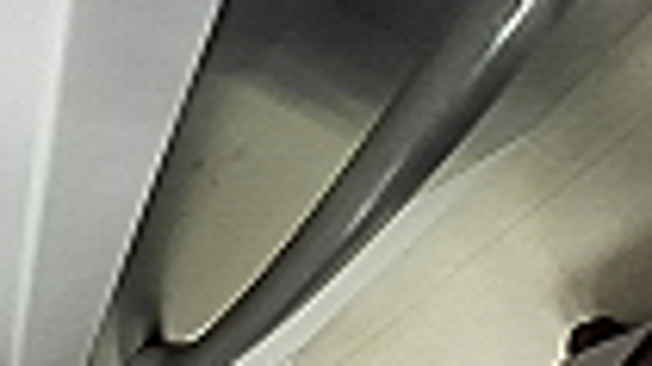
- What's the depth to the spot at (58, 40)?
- 12.5 cm.
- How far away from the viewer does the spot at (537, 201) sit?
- 99.8 cm.
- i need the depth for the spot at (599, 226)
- 92.1 cm.
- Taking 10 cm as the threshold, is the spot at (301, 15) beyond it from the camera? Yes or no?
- Yes.
